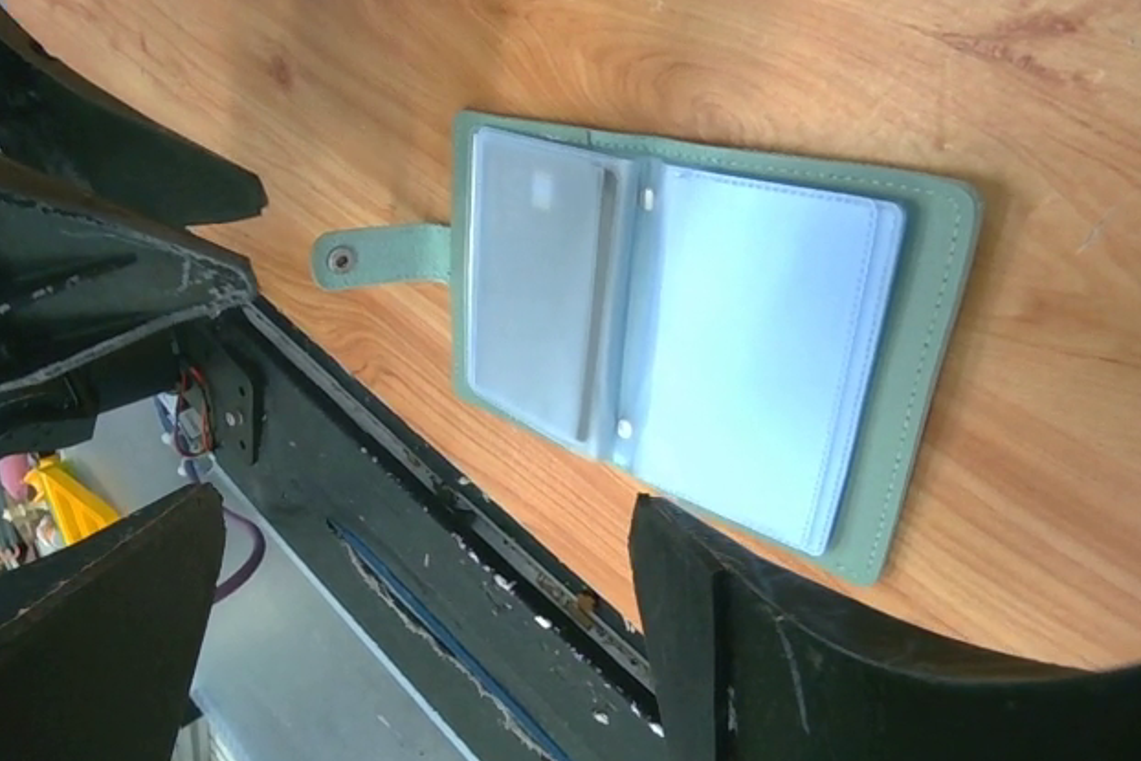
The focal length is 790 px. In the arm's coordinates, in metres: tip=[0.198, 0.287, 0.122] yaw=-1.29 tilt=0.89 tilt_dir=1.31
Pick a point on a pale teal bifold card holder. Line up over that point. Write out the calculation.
Pale teal bifold card holder: at (707, 290)
Going straight down, the gripper lands at: (712, 358)
Gap right in the picture ≈ -0.003 m
Gap up in the picture ≈ 0.018 m
Picture right, in the arm's axes = (cos(yaw), sin(yaw)) = (cos(-1.29), sin(-1.29)) = (0.277, -0.961)
Picture up, in the arm's axes = (-sin(yaw), cos(yaw)) = (0.961, 0.277)
Move = gap right × picture right + gap up × picture up = -0.003 × (0.277, -0.961) + 0.018 × (0.961, 0.277) = (0.016, 0.008) m
Goal = tip + move = (0.198, 0.287) + (0.016, 0.008) = (0.214, 0.295) m
Length of the move = √(0.016² + 0.008²) = 0.018 m
Already lined up (within 0.02 m)? 0.018 < 0.02, so yes
